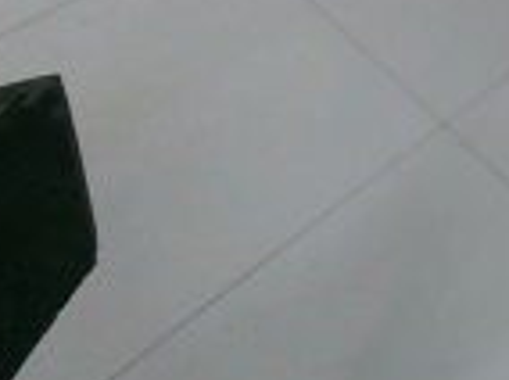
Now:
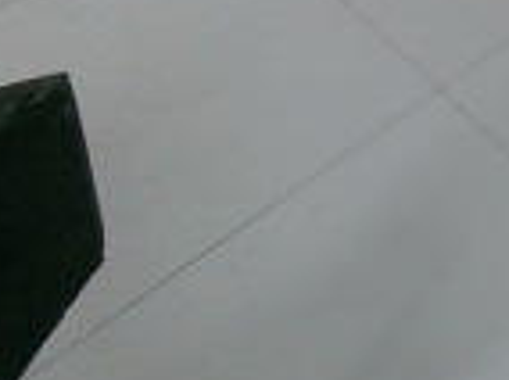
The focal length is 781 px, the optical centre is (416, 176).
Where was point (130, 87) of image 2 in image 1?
[120, 132]
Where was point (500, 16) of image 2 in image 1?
[505, 43]
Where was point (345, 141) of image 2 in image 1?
[346, 184]
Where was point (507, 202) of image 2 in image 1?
out of view
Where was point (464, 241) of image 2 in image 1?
[472, 290]
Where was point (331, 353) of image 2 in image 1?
out of view
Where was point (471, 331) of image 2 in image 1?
out of view
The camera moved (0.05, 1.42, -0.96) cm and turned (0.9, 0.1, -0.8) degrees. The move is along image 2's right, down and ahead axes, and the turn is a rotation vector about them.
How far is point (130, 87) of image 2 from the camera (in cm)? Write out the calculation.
Same point in image 1: (120, 132)
Lens distortion: small
With the camera's turn undone = (120, 132) rotated by (-0.9, -0.1, 0.8) degrees = (119, 140)
Shift in y = 140 - 87 = 53 px
Pixels from centre = 140 - 176 = -36 px
Depth = (focal length · move down - pixels from centre · move ahead) / shift = (781 · 1.42 - (-36) · (-0.96)) / 53 = (1109.02 - 34.56) / 53 = 1074.46 / 53 = 20.3 cm
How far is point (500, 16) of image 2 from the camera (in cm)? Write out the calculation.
Same point in image 1: (505, 43)
Lens distortion: small
With the camera's turn undone = (505, 43) rotated by (-0.9, -0.1, 0.8) degrees = (505, 57)
Shift in y = 57 - 16 = 41 px
Pixels from centre = 57 - 176 = -119 px
Depth = (focal length · move down - pixels from centre · move ahead) / shift = (781 · 1.42 - (-119) · (-0.96)) / 41 = (1109.02 - 114.24) / 41 = 994.78 / 41 = 24.3 cm
